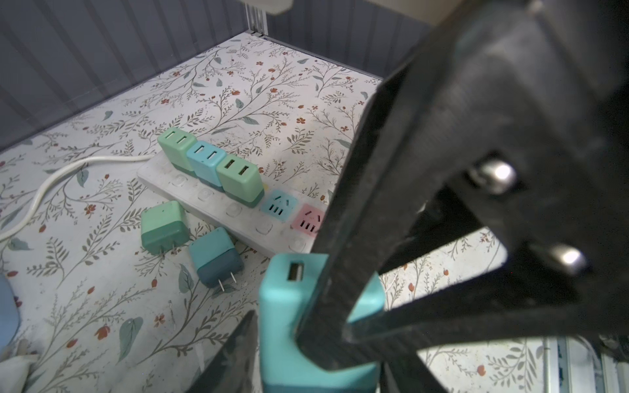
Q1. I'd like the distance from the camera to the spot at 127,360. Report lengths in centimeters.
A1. 19.8

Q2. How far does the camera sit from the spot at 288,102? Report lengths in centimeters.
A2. 42.4

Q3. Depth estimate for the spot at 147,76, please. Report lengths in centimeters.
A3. 48.2

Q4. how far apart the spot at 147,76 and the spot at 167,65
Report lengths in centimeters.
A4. 5.3

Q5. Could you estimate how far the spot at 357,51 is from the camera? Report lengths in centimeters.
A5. 55.7

